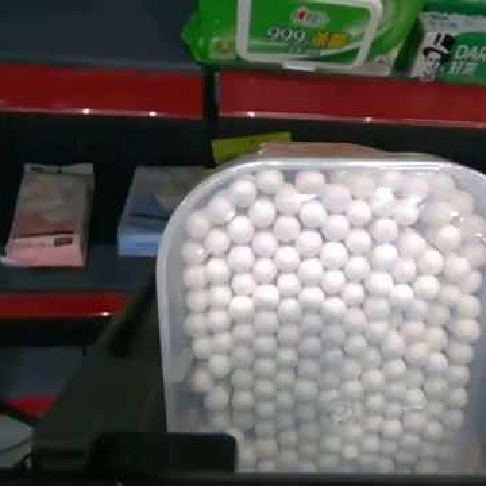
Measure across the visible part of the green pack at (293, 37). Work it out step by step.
Real span: about 20.4 cm
Opposite edges: (182, 37), (405, 37)
Apparent span = 405 - 182 = 223 px
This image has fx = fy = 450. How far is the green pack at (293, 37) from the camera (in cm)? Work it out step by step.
Distance = focal length * real span / apparent span = 450 * 20.4 / 223 = 41.2 cm
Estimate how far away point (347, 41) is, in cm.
38.2
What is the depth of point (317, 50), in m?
0.390
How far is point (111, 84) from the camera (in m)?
0.409
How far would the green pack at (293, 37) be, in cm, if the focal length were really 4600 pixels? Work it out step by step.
Distance = focal length * real span / apparent span = 4600 * 20.4 / 223 = 420.8 cm
